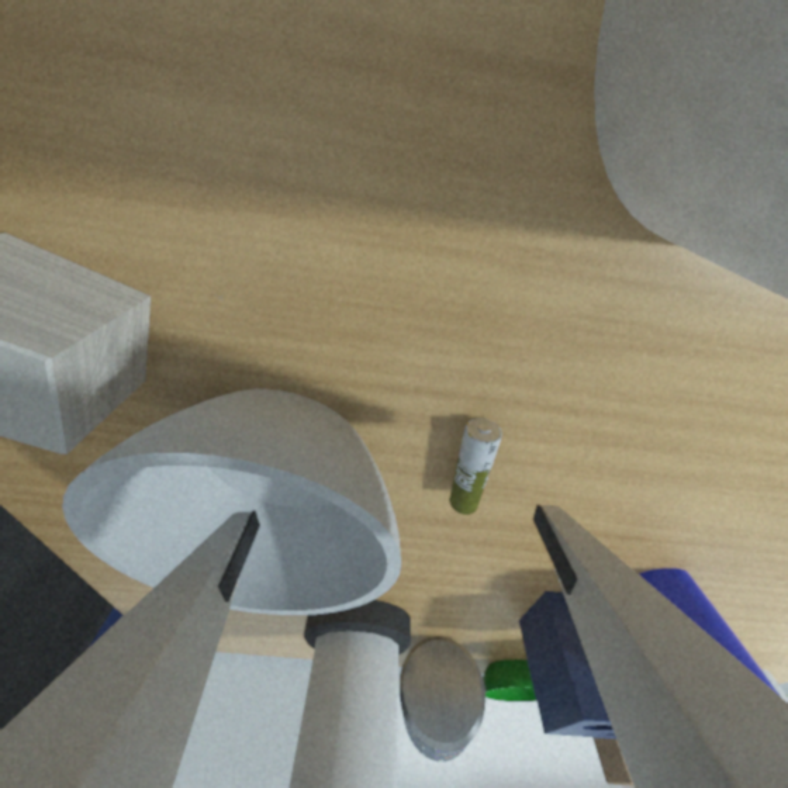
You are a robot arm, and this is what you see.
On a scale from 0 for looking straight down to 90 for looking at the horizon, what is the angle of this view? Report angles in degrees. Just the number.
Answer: 39
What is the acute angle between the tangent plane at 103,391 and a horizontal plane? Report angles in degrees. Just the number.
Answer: 90
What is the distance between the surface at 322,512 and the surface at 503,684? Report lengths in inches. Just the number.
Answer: 12.5
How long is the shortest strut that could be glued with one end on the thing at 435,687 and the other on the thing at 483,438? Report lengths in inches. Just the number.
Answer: 8.9
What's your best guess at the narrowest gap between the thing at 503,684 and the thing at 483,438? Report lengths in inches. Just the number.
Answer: 11.8
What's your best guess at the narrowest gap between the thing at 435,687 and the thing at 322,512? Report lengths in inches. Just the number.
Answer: 8.0
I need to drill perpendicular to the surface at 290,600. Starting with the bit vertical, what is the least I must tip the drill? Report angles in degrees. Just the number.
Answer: 84
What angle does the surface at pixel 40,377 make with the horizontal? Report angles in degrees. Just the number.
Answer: 1
